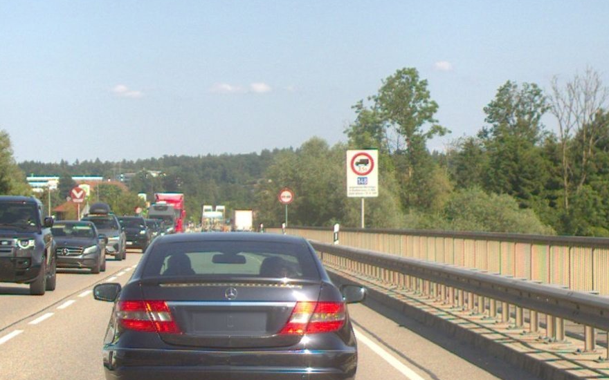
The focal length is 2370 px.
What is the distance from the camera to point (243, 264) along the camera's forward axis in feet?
48.6

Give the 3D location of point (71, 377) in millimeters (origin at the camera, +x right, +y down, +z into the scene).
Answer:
(-2055, 1645, 20839)

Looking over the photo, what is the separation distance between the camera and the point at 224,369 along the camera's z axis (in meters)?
14.8

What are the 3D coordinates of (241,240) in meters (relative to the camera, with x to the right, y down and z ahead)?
(-0.40, 0.31, 14.79)

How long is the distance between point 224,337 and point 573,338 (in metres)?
10.4

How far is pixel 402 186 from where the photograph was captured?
77.2 m

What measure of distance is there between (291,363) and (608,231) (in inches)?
628

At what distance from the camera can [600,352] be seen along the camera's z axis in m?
22.1

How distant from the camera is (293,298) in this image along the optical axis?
14.9m

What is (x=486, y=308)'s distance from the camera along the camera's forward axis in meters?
32.0

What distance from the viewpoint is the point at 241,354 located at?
14.6 meters

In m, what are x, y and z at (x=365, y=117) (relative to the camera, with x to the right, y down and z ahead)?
(1.98, -2.32, 77.06)

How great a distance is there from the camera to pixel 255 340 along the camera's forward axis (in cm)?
1480

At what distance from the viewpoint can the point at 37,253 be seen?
4510cm
